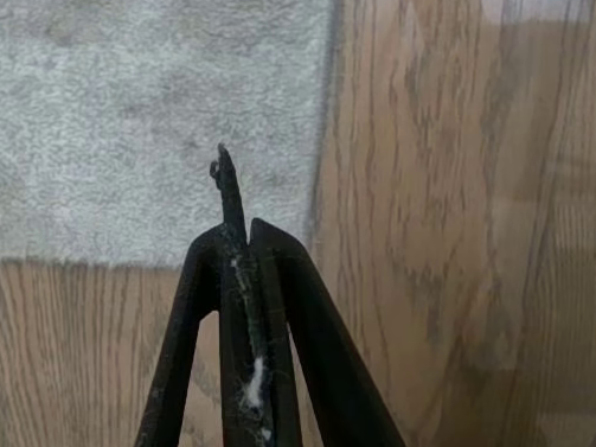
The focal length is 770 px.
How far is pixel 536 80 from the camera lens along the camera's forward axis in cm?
47.6

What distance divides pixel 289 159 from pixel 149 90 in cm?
9.0

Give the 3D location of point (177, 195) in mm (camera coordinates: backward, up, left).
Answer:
(-451, 16, 72)

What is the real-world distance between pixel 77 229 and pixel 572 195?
30.4 centimetres

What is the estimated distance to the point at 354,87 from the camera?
1.524ft

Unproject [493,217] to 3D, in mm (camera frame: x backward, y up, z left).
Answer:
(-503, 2, -118)

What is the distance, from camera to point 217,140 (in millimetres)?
445

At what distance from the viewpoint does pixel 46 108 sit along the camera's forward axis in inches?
16.92

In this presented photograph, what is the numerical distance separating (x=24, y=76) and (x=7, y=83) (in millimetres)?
11

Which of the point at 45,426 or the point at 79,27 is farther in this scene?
the point at 45,426

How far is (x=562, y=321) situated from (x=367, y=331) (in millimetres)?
128

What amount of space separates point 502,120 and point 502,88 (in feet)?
0.06

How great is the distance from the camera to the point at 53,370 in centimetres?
50.0

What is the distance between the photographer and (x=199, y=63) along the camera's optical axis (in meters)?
0.43

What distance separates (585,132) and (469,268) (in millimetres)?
105

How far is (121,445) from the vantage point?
0.53 m

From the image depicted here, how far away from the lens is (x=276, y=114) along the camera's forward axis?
1.469ft

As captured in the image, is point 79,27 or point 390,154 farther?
point 390,154

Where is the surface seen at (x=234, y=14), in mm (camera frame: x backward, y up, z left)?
(-426, 112, 37)

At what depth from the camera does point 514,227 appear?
0.51m
